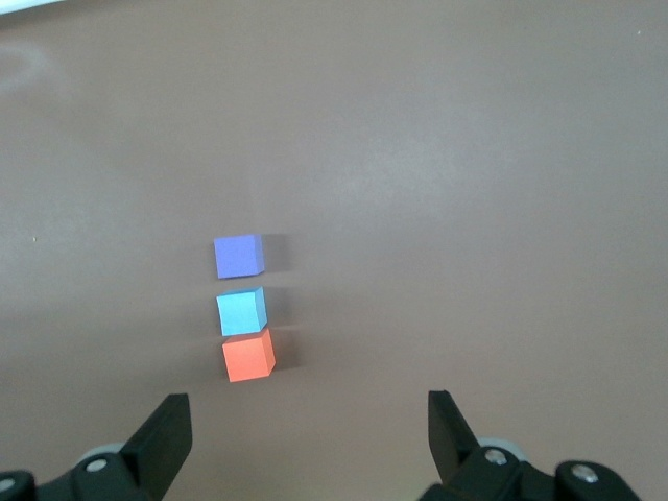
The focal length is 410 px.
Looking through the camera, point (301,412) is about 0.680 meters away.
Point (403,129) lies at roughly 0.641 meters from the camera.
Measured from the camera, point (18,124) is 0.655 meters away.
